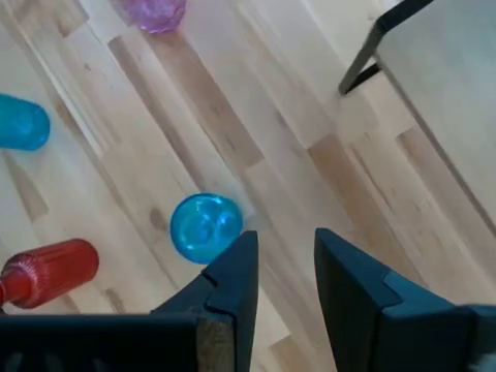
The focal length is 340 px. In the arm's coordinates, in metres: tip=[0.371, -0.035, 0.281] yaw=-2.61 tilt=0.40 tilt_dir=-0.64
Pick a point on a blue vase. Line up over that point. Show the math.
Blue vase: pixel (208, 220)
Spot straight below the gripper: (304, 204)
Offset right in the picture ~ -0.087 m
Offset up in the picture ~ -0.012 m
Picture right, in the arm's axes = (cos(yaw), sin(yaw)) = (cos(-2.61), sin(-2.61)) = (-0.862, -0.507)
Picture up, in the arm's axes = (-sin(yaw), cos(yaw)) = (0.507, -0.862)
Move = offset right * picture right + offset up * picture up = -0.087 * (-0.862, -0.507) + (-0.012) * (0.507, -0.862) = (0.069, 0.054) m
New position = tip + move = (0.371, -0.035) + (0.069, 0.054) = (0.440, 0.019) m
Length of the move = sqrt(0.069**2 + 0.054**2) = 0.088 m
Lined up already (within 0.02 m)? 0.088 >= 0.02, so no
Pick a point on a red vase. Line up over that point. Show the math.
Red vase: pixel (47, 270)
Spot straight below the gripper: (304, 204)
Offset right in the picture ~ -0.259 m
Offset up in the picture ~ -0.066 m
Picture right, in the arm's axes = (cos(yaw), sin(yaw)) = (cos(-2.61), sin(-2.61)) = (-0.862, -0.507)
Picture up, in the arm's axes = (-sin(yaw), cos(yaw)) = (0.507, -0.862)
Move = offset right * picture right + offset up * picture up = -0.259 * (-0.862, -0.507) + (-0.066) * (0.507, -0.862) = (0.190, 0.188) m
New position = tip + move = (0.371, -0.035) + (0.190, 0.188) = (0.561, 0.153) m
Length of the move = sqrt(0.190**2 + 0.188**2) = 0.267 m
Lined up already (within 0.02 m)? 0.267 >= 0.02, so no
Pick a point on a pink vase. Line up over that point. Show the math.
Pink vase: pixel (157, 14)
Spot straight below the gripper: (304, 204)
Offset right in the picture ~ -0.164 m
Offset up in the picture ~ 0.216 m
Picture right, in the arm's axes = (cos(yaw), sin(yaw)) = (cos(-2.61), sin(-2.61)) = (-0.862, -0.507)
Picture up, in the arm's axes = (-sin(yaw), cos(yaw)) = (0.507, -0.862)
Move = offset right * picture right + offset up * picture up = -0.164 * (-0.862, -0.507) + 0.216 * (0.507, -0.862) = (0.251, -0.103) m
New position = tip + move = (0.371, -0.035) + (0.251, -0.103) = (0.622, -0.138) m
Length of the move = sqrt(0.251**2 + (-0.103)**2) = 0.271 m
Lined up already (within 0.02 m)? 0.271 >= 0.02, so no
